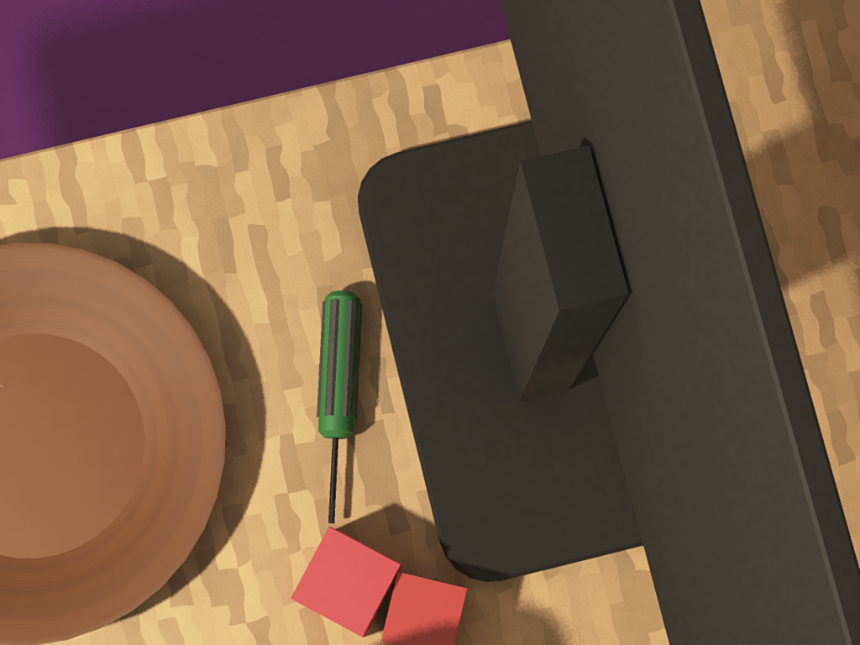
Input: How far away does the screwdriver located at column 338, row 374 sit from the point where this was shot? Give it in centimeters.
Output: 90.9
Input: Which of the monitor located at column 653, row 317 and the block located at column 346, row 582 is the camera farther from?
Output: block
Input: Quick one: depth of the spot at column 162, row 502? Give it in centimeters.
Output: 90.6
